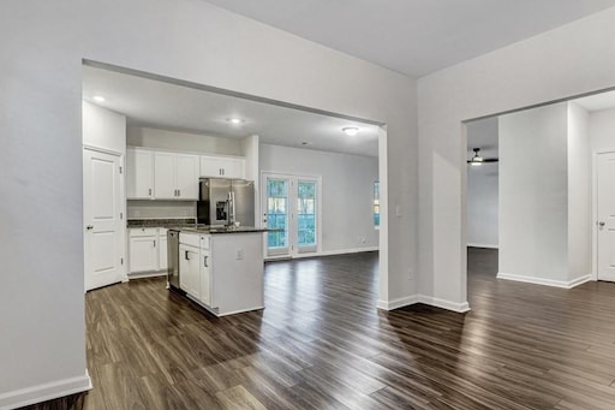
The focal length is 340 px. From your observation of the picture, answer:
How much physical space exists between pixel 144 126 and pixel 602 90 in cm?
685

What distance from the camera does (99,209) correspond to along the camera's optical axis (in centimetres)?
551

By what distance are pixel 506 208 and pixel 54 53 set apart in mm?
5995

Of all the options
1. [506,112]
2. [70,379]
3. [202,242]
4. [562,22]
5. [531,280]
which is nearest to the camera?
[70,379]

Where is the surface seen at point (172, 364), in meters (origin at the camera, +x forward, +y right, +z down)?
(2.64, -1.01, 1.21)

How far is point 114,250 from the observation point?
5.81 m

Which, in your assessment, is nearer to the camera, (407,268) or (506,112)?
(506,112)

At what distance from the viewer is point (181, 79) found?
2.66 metres

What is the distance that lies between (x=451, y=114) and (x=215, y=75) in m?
2.64

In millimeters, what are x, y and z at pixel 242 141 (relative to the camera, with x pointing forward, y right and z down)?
(7821, -1449, -1432)

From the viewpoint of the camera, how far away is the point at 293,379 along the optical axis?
7.65ft

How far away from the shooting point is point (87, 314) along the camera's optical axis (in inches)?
158

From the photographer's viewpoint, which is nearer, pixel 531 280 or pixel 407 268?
pixel 407 268

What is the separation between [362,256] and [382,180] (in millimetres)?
4903

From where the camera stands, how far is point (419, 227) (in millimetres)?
4183

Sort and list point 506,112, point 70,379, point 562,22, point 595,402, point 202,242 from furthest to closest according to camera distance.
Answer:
point 202,242, point 506,112, point 562,22, point 70,379, point 595,402

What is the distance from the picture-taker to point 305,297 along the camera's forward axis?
4552mm

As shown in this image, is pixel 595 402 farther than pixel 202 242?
No

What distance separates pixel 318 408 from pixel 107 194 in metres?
5.10

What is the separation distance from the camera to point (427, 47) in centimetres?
343

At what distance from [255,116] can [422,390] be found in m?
4.84

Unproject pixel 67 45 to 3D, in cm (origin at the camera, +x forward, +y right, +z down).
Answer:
(228, -151, -101)

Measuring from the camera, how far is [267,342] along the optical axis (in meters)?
3.02
